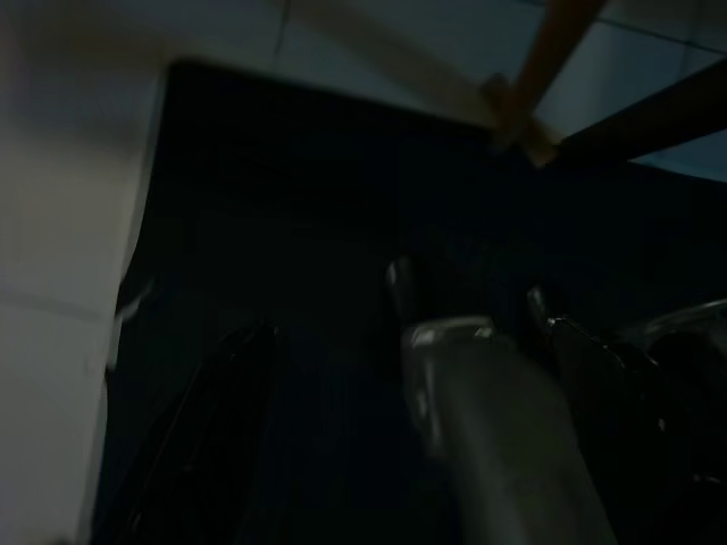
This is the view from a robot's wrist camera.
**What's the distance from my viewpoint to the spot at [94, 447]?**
24.6 inches

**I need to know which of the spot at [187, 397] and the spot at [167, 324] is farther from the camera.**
The spot at [167, 324]

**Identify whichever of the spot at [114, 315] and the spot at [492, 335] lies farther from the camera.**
The spot at [114, 315]

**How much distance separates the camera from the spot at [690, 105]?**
16.1 inches

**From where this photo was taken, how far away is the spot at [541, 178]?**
25.6 inches

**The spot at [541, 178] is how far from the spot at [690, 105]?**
9.7 inches

